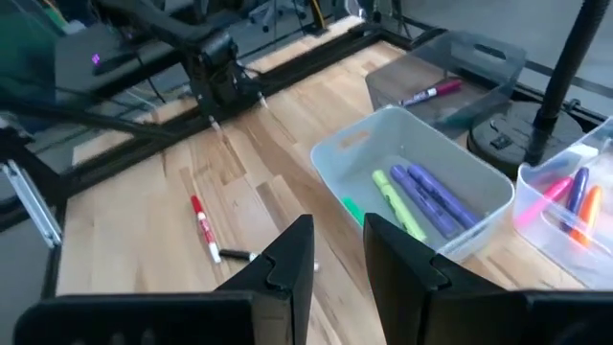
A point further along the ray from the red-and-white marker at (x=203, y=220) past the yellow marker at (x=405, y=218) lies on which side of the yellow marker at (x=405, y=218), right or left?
Right.
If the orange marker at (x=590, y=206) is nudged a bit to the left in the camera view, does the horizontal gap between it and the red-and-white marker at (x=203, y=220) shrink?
Yes.
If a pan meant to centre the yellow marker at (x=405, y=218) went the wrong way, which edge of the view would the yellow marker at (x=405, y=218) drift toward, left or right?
Right.
